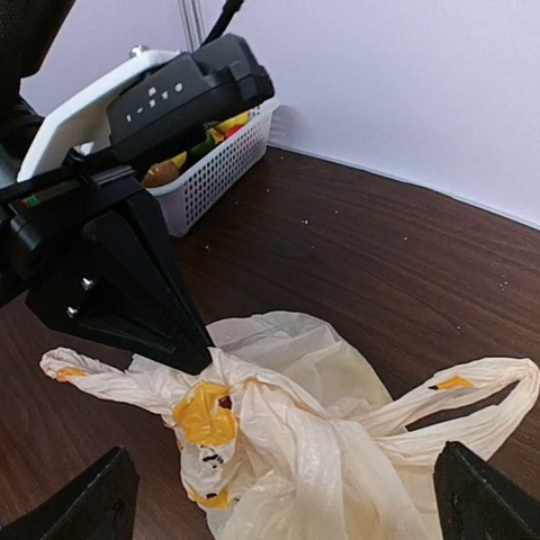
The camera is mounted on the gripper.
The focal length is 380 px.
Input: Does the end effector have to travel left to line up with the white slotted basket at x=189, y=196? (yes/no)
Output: yes
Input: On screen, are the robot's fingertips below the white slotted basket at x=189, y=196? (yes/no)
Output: yes
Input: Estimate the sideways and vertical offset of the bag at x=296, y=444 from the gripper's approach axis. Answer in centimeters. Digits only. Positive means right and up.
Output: 0.4, -2.4
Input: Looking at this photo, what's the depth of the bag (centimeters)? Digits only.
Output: 12.9
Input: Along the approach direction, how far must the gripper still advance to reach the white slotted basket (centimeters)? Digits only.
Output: 42.8
